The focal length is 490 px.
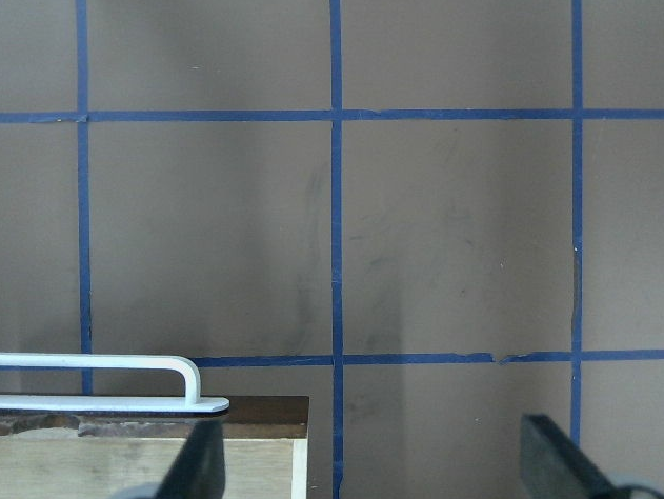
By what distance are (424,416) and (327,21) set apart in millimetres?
400

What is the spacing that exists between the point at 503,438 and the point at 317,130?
0.360m

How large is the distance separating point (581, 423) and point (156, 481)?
0.405m

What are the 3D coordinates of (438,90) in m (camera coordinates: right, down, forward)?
(0.104, -0.156, 0.473)

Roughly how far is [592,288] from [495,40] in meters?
0.265

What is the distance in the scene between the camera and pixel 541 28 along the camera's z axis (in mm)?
472

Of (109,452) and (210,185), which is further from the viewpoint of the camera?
(210,185)

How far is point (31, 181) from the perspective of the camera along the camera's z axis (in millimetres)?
469

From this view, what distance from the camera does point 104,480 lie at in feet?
1.196

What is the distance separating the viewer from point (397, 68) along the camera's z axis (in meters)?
0.471

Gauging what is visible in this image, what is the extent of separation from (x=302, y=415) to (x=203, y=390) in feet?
0.627

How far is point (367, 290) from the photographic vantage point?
18.95 inches

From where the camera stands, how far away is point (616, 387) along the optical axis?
49.1 centimetres

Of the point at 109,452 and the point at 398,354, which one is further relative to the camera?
the point at 398,354

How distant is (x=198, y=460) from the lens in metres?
0.120

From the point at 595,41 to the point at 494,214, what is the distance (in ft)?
0.646

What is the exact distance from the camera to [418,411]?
48.8 cm

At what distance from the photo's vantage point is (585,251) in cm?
48.4

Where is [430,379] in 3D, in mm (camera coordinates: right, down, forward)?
(99, 130, 487)

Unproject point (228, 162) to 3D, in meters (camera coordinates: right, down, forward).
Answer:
(-0.100, -0.084, 0.472)

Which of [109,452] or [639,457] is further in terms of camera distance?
[639,457]
